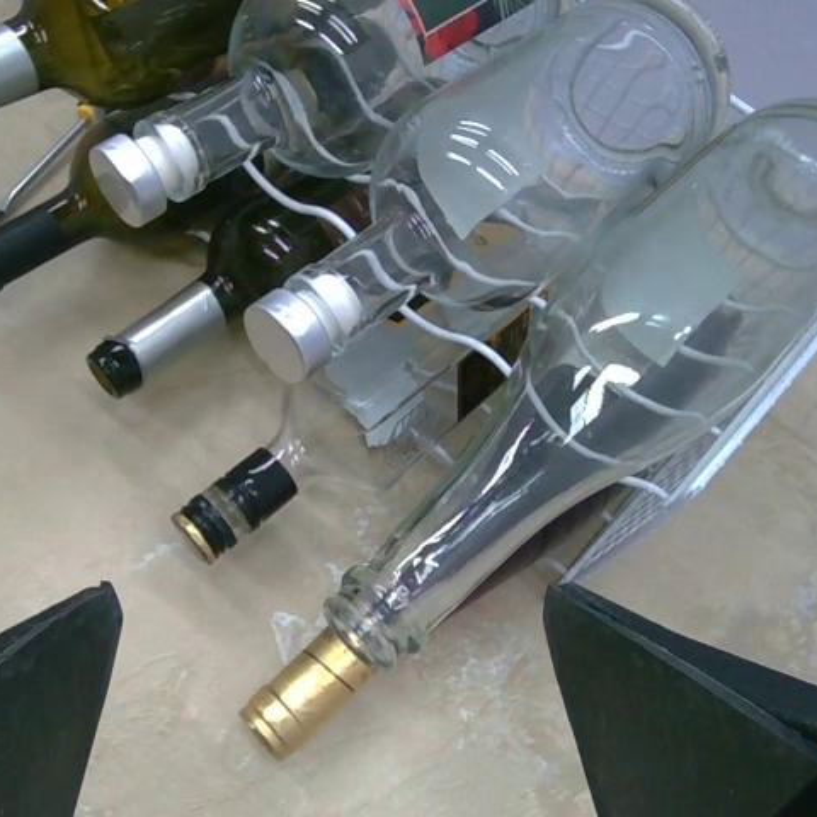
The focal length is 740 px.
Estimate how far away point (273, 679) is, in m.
0.318
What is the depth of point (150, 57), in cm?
32.7
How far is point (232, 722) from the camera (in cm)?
34.1
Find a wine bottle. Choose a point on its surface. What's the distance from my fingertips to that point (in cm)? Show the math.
Where the fingertips would meet: at (331, 600), depth ≈ 14.6 cm
Wine bottle: at (533, 152), depth ≈ 28.3 cm
Ahead = object depth - fingertip depth = 28.3 - 14.6 = 13.7 cm
Right of the fingertips ≈ 7.5 cm
Down from the fingertips ≈ -13.8 cm
Total distance = sqrt(ahead^2 + right^2 + down^2) = sqrt(13.7^2 + 7.5^2 + (-13.8)^2) = 20.8 cm
